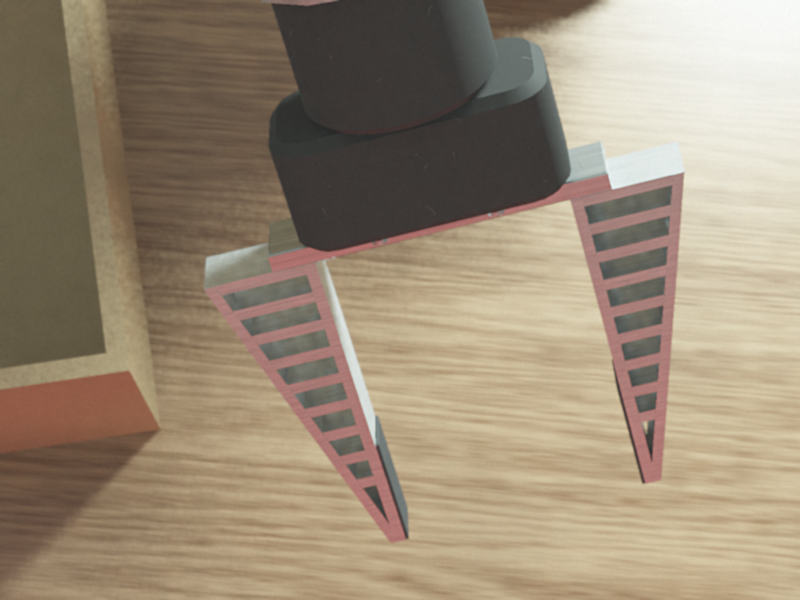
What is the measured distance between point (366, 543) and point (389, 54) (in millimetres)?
414

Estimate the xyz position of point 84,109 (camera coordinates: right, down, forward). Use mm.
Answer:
(-120, -72, 1006)

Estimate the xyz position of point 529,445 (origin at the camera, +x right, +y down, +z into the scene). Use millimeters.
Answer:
(54, 60, 1097)

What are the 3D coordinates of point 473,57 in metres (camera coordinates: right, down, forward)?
(0.020, -0.066, 0.722)

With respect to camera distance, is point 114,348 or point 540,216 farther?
point 540,216

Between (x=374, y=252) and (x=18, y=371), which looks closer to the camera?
(x=18, y=371)

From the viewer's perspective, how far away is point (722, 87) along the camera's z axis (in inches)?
44.54

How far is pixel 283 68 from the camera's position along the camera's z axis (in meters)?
1.135

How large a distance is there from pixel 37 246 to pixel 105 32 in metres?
0.095

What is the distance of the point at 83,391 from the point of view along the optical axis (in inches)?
39.63

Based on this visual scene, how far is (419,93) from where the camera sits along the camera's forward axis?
28.14 inches

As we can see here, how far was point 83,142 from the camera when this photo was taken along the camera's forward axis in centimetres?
100.3

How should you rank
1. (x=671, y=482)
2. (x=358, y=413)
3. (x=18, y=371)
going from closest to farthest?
(x=358, y=413) → (x=18, y=371) → (x=671, y=482)

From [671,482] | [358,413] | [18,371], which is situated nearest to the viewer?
[358,413]

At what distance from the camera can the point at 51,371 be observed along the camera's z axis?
3.225 feet

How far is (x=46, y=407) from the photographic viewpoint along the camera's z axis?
1.025 m

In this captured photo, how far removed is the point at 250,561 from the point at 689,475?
0.604ft

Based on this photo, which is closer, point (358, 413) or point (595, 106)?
point (358, 413)

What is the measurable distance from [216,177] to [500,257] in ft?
0.411

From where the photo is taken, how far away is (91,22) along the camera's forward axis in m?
1.049

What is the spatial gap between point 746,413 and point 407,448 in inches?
5.57

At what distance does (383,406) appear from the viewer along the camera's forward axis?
1101 millimetres

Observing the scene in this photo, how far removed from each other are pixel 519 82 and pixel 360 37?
5.0cm
